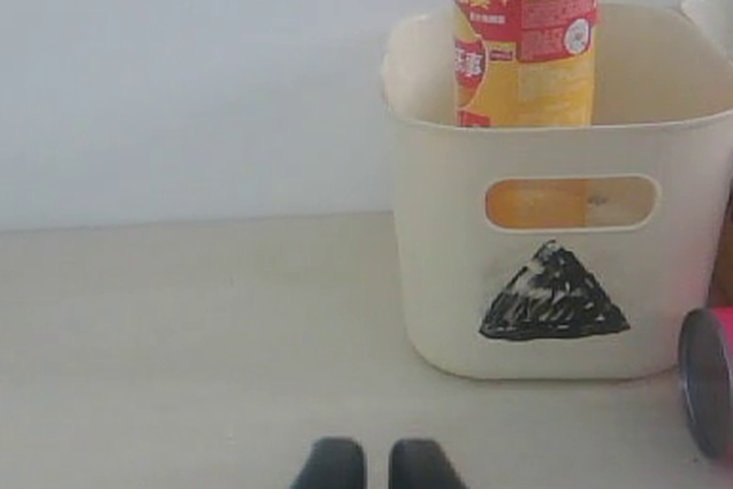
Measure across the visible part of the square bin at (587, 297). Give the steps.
Physical size ≈ 15.9 cm
Edges: (394, 204), (728, 184)
Apparent size = √((728 − 394)² + (204 − 184)²) = 335 px
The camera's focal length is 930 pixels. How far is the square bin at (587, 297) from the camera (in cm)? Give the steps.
Distance from the camera = focal length × physical size ÷ apparent size = 930 × 15.9 ÷ 335 = 44.1 cm
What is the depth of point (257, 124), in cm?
66.0
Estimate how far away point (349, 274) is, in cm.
61.0
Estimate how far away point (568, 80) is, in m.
0.419
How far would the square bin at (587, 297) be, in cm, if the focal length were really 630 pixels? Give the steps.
Distance from the camera = focal length × physical size ÷ apparent size = 630 × 15.9 ÷ 335 = 29.9 cm
